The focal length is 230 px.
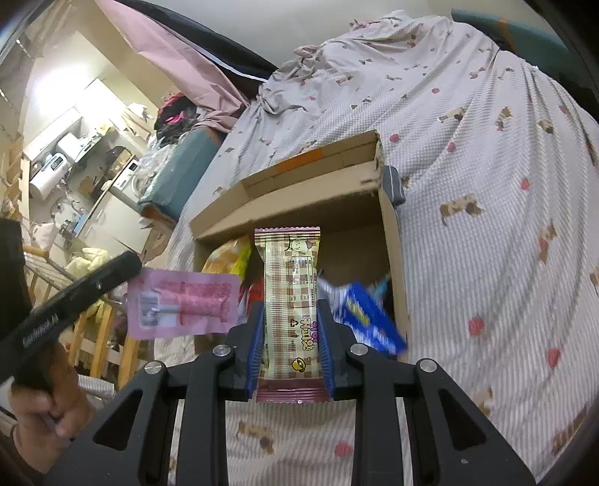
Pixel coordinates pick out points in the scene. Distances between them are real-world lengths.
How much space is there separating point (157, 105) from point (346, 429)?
1929 millimetres

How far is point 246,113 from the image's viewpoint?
934mm

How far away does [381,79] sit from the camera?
575 mm

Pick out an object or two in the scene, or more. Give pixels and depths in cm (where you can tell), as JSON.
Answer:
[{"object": "flat pink packet", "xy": [184, 305]}, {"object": "open snack-filled cardboard box", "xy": [393, 239], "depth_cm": 20.6}, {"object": "upright plaid snack bar", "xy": [290, 283], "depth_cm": 11.7}]

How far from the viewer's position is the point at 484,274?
21.3cm

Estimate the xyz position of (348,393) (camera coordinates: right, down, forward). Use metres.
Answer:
(0.019, 0.048, 0.064)

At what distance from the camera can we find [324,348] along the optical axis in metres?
0.085

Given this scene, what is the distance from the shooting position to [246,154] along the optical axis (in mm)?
712

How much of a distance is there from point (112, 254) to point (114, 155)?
1.324 metres

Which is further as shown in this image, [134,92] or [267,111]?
[134,92]

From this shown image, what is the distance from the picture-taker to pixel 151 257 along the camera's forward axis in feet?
7.175

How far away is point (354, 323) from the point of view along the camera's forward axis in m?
0.189

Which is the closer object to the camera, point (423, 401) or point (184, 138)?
point (423, 401)

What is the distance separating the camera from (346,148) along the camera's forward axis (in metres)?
0.356

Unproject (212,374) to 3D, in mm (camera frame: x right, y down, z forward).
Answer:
(-25, 41, 64)

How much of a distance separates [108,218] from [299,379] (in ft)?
9.292

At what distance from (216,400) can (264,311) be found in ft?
0.191

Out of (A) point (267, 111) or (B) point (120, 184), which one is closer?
(A) point (267, 111)
